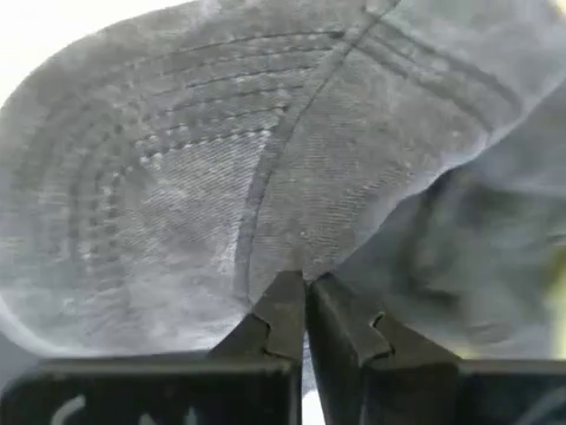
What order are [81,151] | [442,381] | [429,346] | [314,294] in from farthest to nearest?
[81,151]
[314,294]
[429,346]
[442,381]

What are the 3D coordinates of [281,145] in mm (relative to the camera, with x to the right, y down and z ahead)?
(-1, -20, 113)

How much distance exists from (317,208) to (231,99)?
0.041m

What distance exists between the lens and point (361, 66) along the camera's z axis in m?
0.112

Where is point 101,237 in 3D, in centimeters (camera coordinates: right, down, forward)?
(-5.7, 0.8, 11.7)

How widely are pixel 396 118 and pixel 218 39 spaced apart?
5.7cm

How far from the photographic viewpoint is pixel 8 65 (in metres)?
0.263

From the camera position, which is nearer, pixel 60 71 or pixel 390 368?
pixel 390 368

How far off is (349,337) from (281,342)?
1.2 cm

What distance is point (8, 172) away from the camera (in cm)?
10.6

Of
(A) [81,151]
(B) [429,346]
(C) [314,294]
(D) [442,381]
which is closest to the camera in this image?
(D) [442,381]

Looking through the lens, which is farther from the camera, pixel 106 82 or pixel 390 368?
pixel 106 82

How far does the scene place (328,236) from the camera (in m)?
0.116

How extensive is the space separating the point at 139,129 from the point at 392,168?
0.247 ft

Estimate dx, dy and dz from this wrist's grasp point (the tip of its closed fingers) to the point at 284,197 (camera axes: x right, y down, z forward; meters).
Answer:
(-0.005, -0.023, 0.006)

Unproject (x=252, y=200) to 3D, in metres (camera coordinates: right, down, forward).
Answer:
(-0.009, -0.004, 0.117)

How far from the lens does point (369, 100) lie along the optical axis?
0.372 feet

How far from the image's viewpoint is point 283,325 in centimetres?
6.9

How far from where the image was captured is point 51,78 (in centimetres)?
10.4

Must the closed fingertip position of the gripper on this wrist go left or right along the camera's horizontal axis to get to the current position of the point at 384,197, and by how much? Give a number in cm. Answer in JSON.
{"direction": "right", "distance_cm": 2.5}

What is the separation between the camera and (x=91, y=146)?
0.358ft

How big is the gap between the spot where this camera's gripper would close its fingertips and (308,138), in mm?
41

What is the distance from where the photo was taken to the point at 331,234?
4.56 inches

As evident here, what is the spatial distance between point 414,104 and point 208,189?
67 millimetres

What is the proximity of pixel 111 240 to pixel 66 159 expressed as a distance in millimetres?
28
